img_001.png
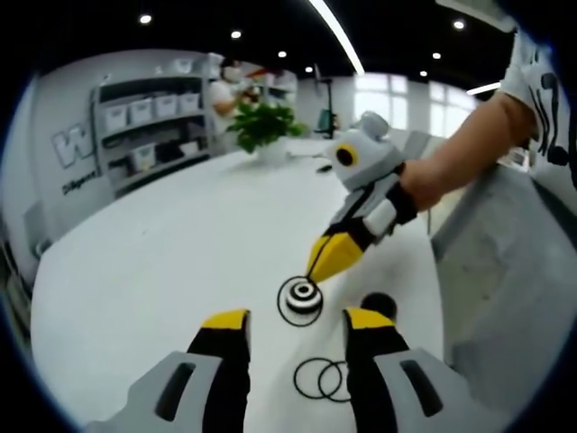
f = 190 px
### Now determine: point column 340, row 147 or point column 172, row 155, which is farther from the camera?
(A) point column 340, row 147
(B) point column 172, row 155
B

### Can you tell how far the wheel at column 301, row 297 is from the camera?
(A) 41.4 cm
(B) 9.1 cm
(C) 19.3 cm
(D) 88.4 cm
C

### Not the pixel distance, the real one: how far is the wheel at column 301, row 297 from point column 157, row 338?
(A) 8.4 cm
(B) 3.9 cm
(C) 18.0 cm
C

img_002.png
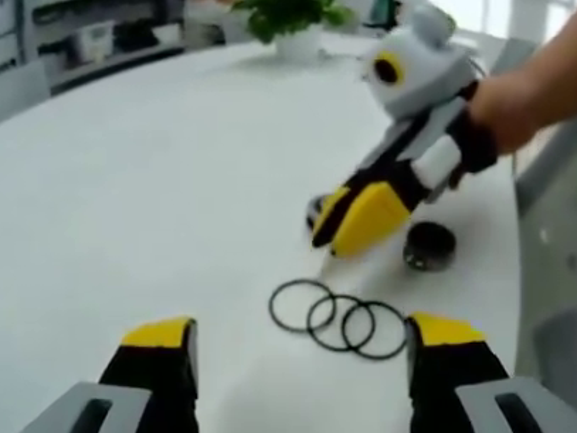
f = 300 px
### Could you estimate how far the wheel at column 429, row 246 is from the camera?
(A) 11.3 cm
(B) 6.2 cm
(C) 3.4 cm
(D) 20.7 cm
D

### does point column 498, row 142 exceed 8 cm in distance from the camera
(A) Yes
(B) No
A

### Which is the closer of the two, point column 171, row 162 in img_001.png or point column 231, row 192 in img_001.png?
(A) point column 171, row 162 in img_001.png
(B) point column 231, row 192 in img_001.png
B

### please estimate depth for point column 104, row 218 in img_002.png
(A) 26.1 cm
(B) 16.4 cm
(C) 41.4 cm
A

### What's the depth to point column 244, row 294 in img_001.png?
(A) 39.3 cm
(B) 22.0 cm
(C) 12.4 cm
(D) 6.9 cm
B

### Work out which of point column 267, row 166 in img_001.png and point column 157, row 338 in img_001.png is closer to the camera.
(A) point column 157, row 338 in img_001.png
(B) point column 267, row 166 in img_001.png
A

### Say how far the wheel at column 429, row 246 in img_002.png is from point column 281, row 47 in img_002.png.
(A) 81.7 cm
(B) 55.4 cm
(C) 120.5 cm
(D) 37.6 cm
A

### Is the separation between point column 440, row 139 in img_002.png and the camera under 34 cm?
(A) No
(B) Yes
B

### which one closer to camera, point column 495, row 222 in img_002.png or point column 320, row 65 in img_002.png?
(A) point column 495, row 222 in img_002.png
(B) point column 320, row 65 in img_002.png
A

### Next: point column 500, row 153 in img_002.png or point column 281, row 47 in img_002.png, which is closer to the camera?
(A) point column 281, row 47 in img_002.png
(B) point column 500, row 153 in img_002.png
B

